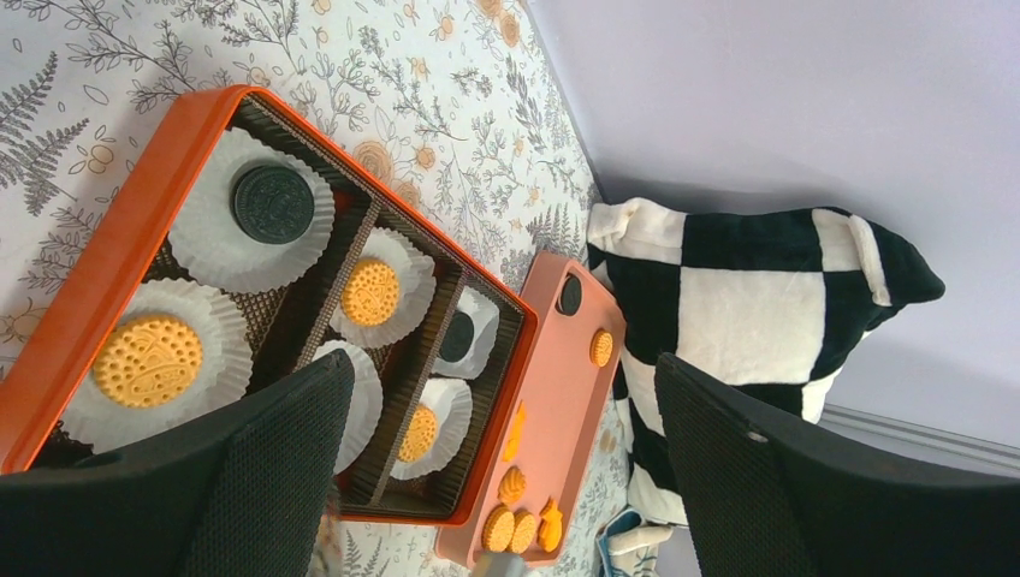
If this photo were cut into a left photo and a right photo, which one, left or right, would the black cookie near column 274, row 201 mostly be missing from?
right

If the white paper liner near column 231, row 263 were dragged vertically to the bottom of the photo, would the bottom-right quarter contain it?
no

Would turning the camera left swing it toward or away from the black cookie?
toward

